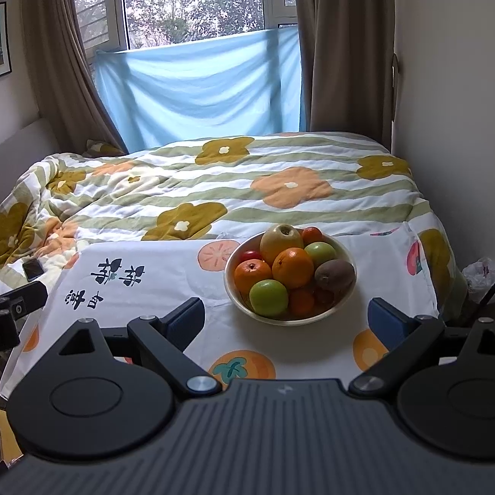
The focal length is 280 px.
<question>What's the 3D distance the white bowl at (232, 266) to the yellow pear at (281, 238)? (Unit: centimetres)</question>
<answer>9.0</answer>
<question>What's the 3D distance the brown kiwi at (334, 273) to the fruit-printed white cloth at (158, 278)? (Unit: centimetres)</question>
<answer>30.5</answer>
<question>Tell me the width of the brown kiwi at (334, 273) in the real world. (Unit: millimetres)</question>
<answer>53</answer>
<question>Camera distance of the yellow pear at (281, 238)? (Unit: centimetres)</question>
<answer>43.7</answer>
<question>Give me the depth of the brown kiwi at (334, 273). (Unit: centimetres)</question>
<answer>38.1</answer>
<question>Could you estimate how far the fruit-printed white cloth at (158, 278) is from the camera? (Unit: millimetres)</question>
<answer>467</answer>
